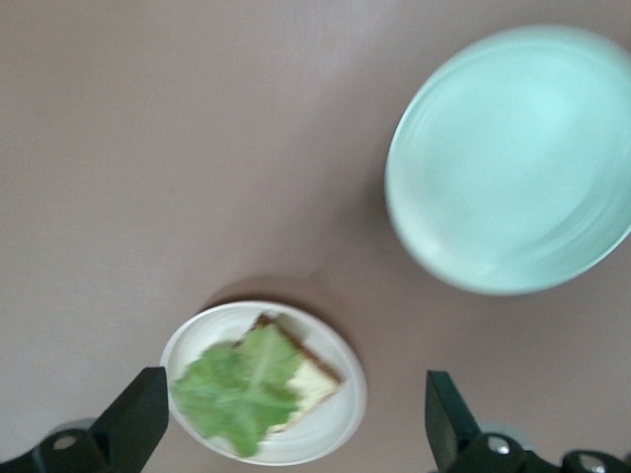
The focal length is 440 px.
will need to grip the mint-green plate at (526, 161), how wide is it
(in centimetres)
Answer: About 21.6 cm across.
Which of the ruffled green lettuce leaf at (236, 389) and the mint-green plate at (526, 161) is at the greater distance from the camera?
Answer: the ruffled green lettuce leaf
What's the camera depth reading for the beige plate at (330, 440)? (in centimetres)
Answer: 44.4 cm.
